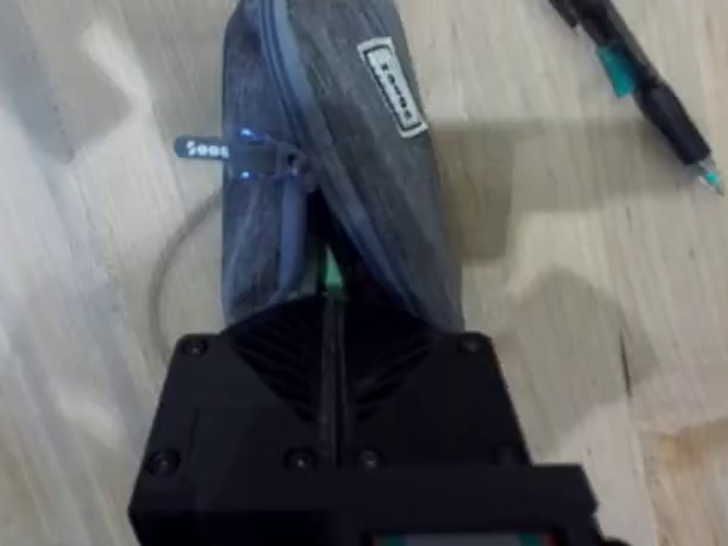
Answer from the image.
i need the depth for the point at (114, 320)
[inches] No need to be exact. Don't use digits.
eleven inches
distance camera the point at (665, 367)
[inches] No need to be exact. Don't use digits.
ten inches
i need the depth for the point at (571, 405)
[inches] No need to be exact. Don't use digits.
eleven inches
Can you tell if the point at (528, 184) is more than 4 inches away from the camera? (Y/N)
Y
Camera-wise, the point at (687, 44) or the point at (152, 376), which is closer?
the point at (687, 44)
Report the depth value at the point at (178, 314). [inches] No need to be exact. Don't use digits.
eleven inches
I'm wondering how far the point at (571, 405) is from the point at (152, 376). [inches] No need to be exact. Don't use digits.
eight inches
